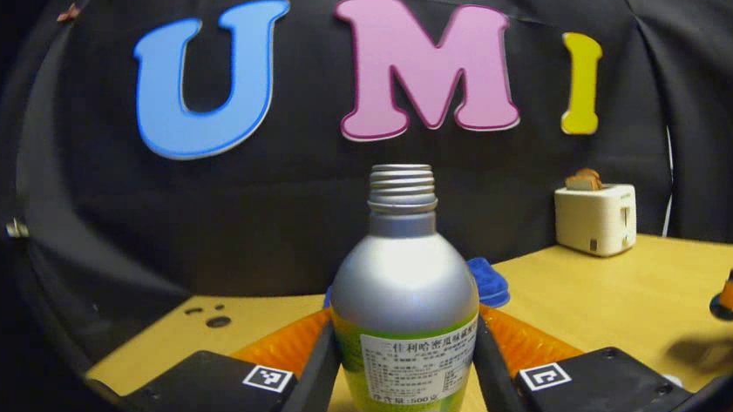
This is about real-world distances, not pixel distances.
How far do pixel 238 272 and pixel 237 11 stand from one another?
1.808 ft

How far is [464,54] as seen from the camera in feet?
1.371

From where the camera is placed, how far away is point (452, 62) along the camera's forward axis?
0.419m

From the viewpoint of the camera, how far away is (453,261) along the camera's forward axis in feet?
0.340

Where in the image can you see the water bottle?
(404, 314)

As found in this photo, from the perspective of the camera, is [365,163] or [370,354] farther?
[365,163]

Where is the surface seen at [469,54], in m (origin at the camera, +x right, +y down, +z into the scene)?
(0.183, -0.318, 0.418)

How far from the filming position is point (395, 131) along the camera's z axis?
1.432 ft

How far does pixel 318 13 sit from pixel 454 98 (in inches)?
12.38

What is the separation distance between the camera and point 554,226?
509 millimetres

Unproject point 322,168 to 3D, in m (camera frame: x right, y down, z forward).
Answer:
(-0.071, -0.067, 0.440)

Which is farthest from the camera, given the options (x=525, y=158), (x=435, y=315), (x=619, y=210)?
(x=525, y=158)

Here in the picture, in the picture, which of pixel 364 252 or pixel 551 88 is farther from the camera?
pixel 551 88

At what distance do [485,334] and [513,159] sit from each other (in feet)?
1.560

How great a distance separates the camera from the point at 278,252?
461 mm

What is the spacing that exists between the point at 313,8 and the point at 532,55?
46.7cm

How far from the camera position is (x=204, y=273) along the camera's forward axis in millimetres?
452

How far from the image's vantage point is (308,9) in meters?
0.386
